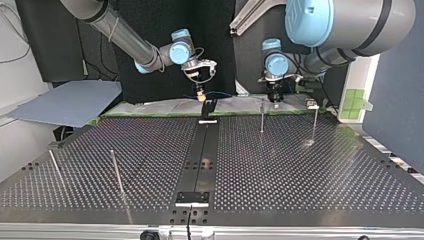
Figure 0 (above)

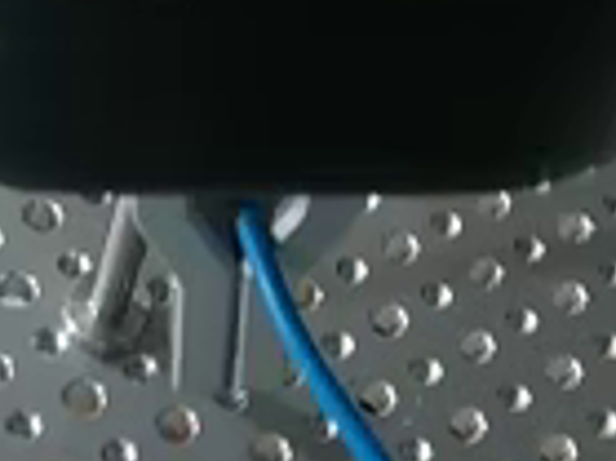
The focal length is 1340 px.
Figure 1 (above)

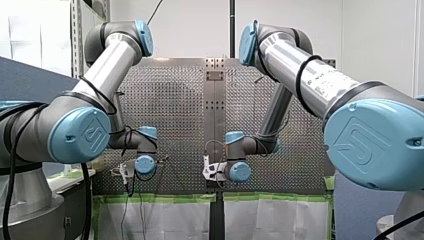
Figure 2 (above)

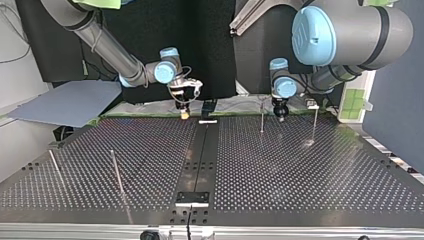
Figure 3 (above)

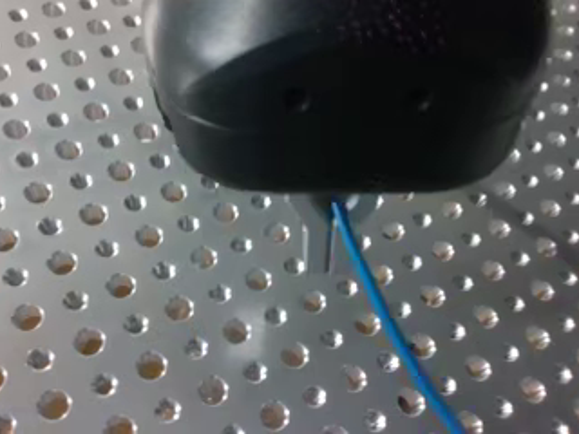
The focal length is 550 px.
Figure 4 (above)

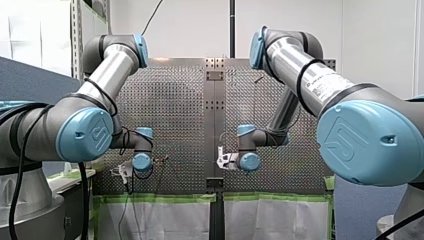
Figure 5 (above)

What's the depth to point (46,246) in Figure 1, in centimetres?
28.9

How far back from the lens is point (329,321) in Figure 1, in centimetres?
29.8

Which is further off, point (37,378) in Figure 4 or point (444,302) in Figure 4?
point (444,302) in Figure 4

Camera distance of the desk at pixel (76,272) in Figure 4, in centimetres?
17.7

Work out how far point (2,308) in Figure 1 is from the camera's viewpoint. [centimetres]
27.8

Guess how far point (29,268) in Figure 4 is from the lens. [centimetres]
17.5

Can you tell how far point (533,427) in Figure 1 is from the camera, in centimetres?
29.7

